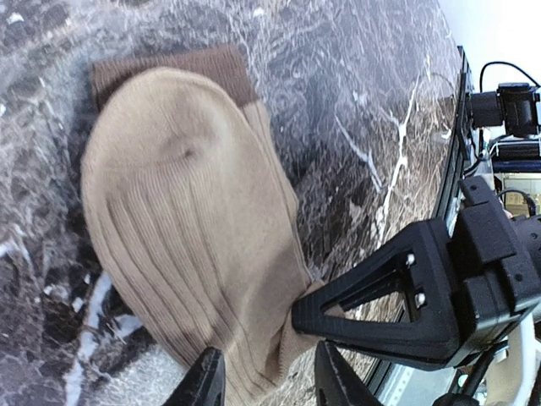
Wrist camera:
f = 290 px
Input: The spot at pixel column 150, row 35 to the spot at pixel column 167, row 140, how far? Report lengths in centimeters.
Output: 4.6
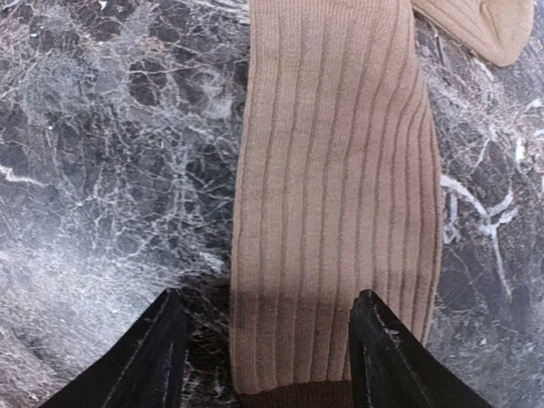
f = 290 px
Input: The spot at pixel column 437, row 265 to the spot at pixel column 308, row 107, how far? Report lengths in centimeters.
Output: 7.9
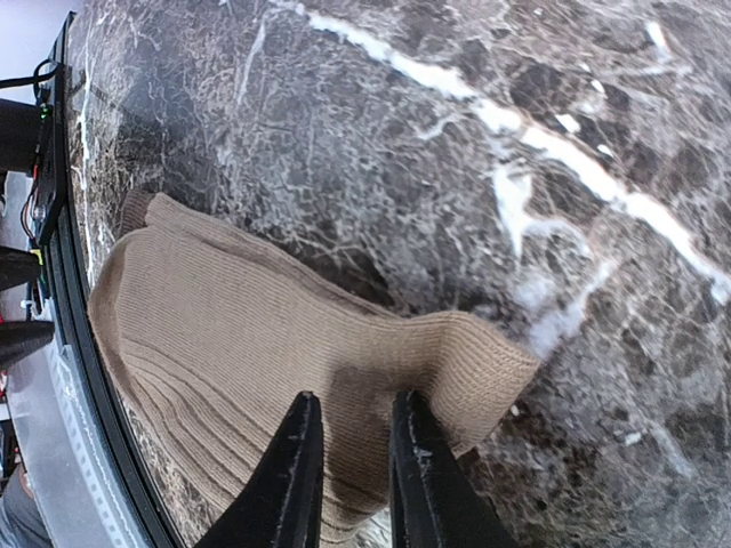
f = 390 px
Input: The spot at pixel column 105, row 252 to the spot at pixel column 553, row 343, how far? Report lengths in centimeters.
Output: 21.1
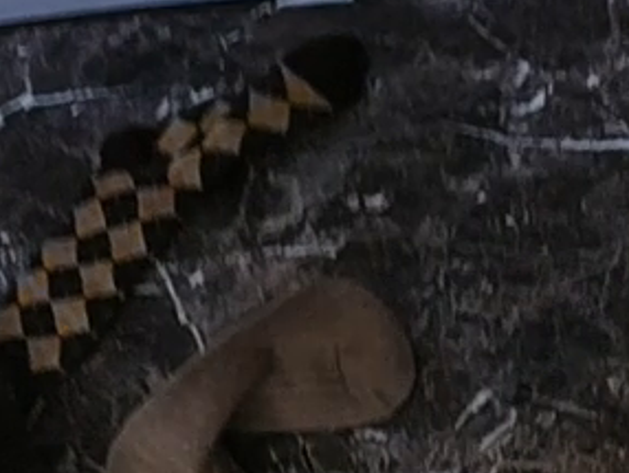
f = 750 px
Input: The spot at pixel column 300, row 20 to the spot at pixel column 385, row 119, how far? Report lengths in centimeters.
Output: 12.0
